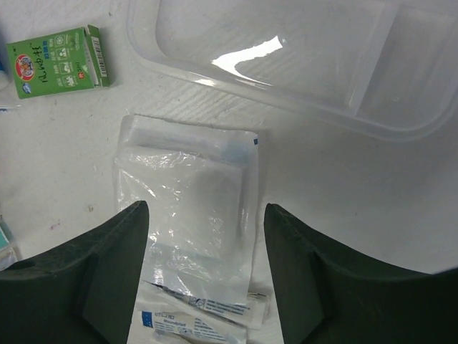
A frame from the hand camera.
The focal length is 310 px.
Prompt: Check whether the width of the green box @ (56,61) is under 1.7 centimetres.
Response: no

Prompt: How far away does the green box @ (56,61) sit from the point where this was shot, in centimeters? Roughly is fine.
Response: 18 centimetres

